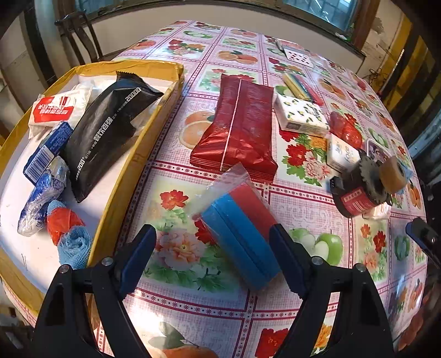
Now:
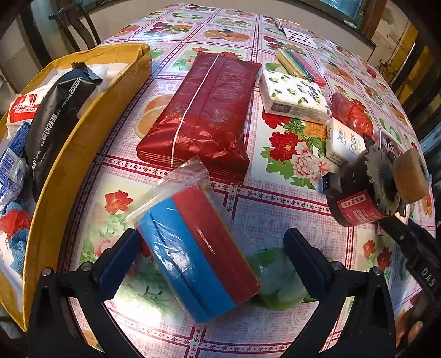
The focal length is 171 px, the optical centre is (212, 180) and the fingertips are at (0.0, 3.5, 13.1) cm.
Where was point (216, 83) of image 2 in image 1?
[246, 105]
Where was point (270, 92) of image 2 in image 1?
[286, 114]
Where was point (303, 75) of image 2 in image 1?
[306, 96]
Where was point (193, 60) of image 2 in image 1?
[217, 82]
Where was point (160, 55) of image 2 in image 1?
[185, 73]
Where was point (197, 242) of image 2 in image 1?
[253, 226]
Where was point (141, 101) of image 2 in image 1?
[179, 115]
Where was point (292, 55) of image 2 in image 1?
[295, 78]
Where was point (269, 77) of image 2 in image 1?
[283, 101]
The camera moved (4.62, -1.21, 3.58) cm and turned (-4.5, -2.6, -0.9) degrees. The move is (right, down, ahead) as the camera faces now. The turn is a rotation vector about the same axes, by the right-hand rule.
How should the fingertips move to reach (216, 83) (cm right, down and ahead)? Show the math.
Match in image 1: (246, 105)
Lens distortion: too large to triangulate
Depth ≈ 13.9 cm
Right of the camera ≈ 0.4 cm
Down from the camera ≈ -9.0 cm
Offset = (right, down, depth) − fingertips = (0.4, -9.0, 13.9) − (0.0, 3.5, 13.1) = (0.4, -12.5, 0.8) cm
Between the fingers? no
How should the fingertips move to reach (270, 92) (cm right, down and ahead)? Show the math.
Match in image 1: (286, 114)
Lens distortion: too large to triangulate
Depth ≈ 13.6 cm
Right of the camera ≈ 5.4 cm
Down from the camera ≈ -8.1 cm
Offset = (right, down, depth) − fingertips = (5.4, -8.1, 13.6) − (0.0, 3.5, 13.1) = (5.4, -11.6, 0.5) cm
Between the fingers? no
